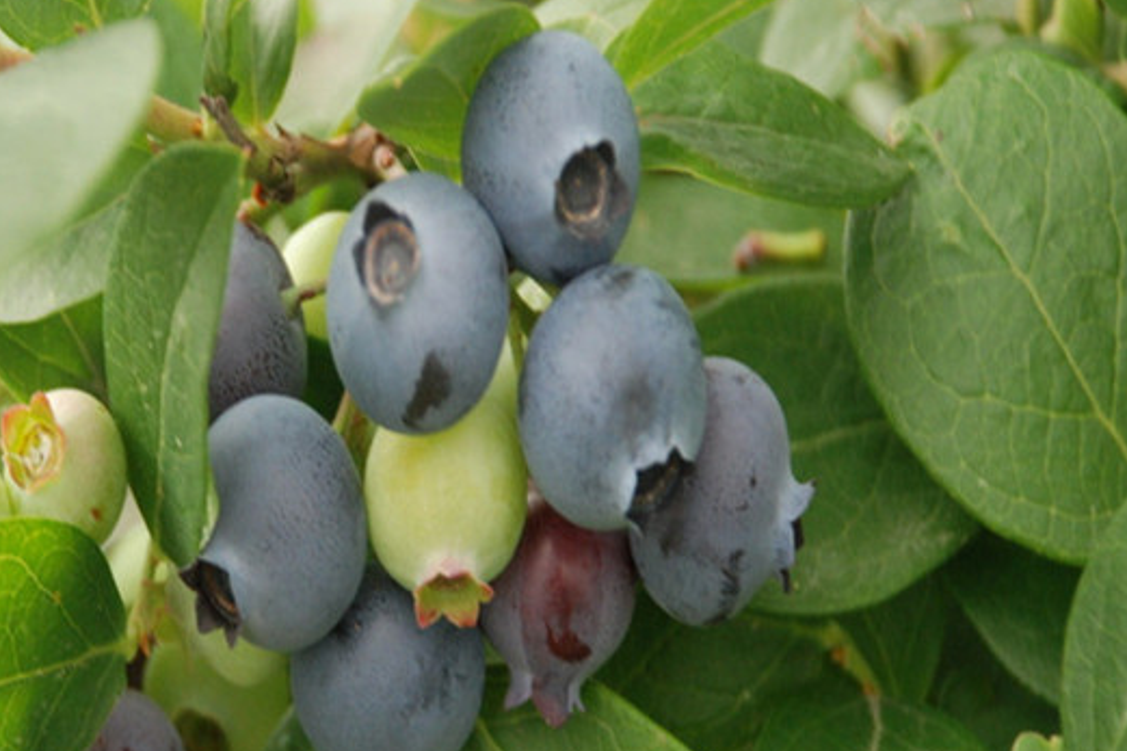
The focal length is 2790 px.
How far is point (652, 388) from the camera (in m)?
0.161
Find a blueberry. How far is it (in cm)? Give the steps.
Position in the image: (611, 397)
Edges: (595, 529), (626, 267)
Span in pixels = sqrt((626 - 595)^2 + (529 - 267)^2) = 264 px
Actual span: about 1.5 cm
Depth = focal length * actual span / span in pixels = 2790 * 1.5 / 264 = 15.9 cm
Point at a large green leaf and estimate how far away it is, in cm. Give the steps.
Position in the image: (171, 334)
Edges: (163, 546), (180, 148)
Span in pixels = sqrt((180 - 163)^2 + (546 - 148)^2) = 398 px
Actual span: about 2.4 cm
Depth = focal length * actual span / span in pixels = 2790 * 2.4 / 398 = 16.8 cm
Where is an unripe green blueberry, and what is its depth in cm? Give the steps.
Position in the image: (448, 509)
Edges: (427, 624), (489, 392)
Span in pixels = sqrt((489 - 427)^2 + (624 - 392)^2) = 240 px
Actual span: about 1.5 cm
Depth = focal length * actual span / span in pixels = 2790 * 1.5 / 240 = 17.4 cm
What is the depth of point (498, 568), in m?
0.171
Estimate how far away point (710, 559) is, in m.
0.170
